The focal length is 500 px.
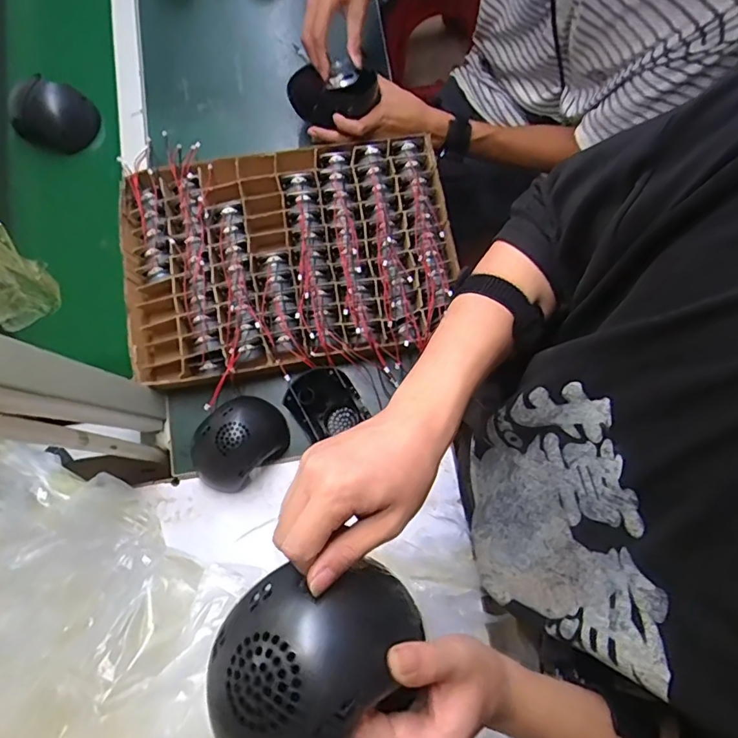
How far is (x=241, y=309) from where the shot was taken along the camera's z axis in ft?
2.231

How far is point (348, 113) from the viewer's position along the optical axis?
713 mm

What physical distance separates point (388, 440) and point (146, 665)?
1.082ft

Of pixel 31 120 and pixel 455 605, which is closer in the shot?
pixel 455 605

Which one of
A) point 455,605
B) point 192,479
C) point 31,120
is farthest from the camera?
point 31,120

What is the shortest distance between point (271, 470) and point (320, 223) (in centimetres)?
35.3

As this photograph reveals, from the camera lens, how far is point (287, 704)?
0.244m

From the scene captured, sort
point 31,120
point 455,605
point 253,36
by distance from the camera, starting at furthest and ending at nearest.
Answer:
point 253,36 > point 31,120 > point 455,605

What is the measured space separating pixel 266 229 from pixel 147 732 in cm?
60.5

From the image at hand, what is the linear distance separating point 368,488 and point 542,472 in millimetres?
157

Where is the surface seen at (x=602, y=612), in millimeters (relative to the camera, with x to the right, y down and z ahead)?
(153, 159, 327)

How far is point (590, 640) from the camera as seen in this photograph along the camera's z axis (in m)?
0.330

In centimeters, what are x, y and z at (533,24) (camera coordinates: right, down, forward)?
(25.4, -53.1, 77.1)

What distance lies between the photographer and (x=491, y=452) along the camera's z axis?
42.5cm

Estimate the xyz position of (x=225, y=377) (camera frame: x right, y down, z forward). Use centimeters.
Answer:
(-19.1, 1.2, 66.5)

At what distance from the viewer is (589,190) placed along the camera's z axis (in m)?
0.321

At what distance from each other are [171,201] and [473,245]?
525 mm

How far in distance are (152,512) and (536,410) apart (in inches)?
20.86

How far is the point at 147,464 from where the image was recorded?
2.285ft

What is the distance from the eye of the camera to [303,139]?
76.9 centimetres

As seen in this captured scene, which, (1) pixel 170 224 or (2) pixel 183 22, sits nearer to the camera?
(1) pixel 170 224

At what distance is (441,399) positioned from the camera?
1.067ft
